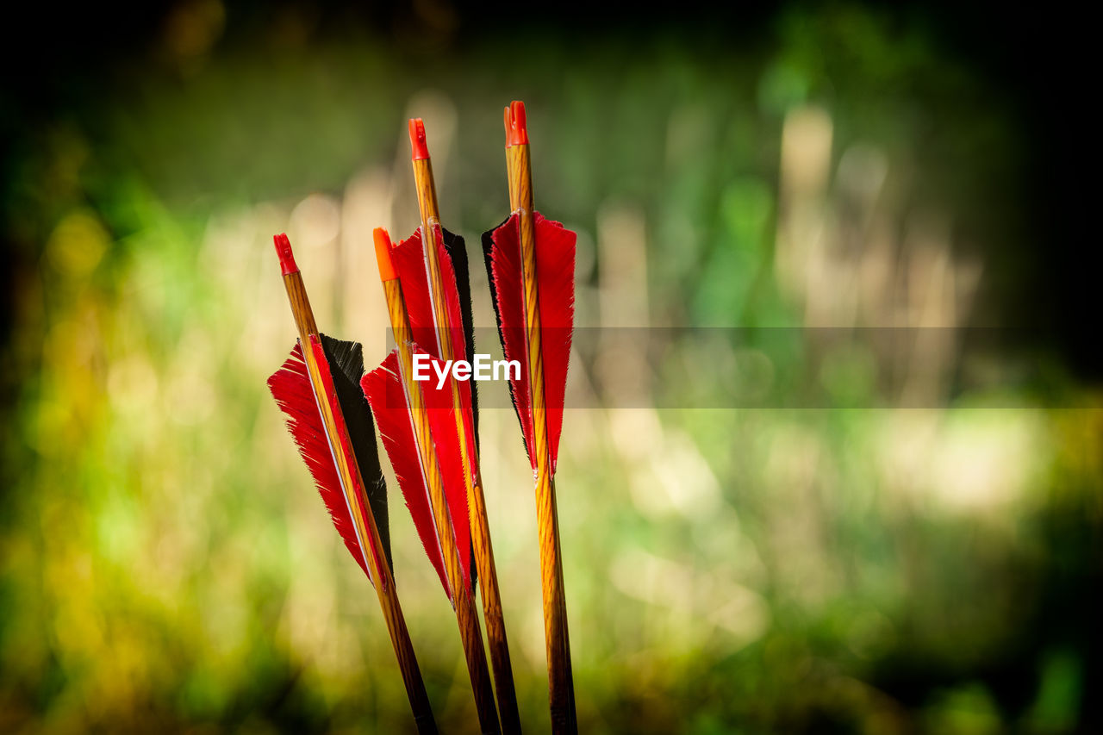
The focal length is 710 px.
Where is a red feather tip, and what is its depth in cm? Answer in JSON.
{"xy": [550, 315], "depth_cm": 28.0}
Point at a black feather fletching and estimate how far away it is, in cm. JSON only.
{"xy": [358, 427], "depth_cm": 28.6}
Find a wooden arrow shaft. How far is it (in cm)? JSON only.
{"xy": [542, 463], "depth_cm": 27.2}
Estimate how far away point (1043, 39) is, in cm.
39.9
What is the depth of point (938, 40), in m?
0.402
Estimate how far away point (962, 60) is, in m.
0.402
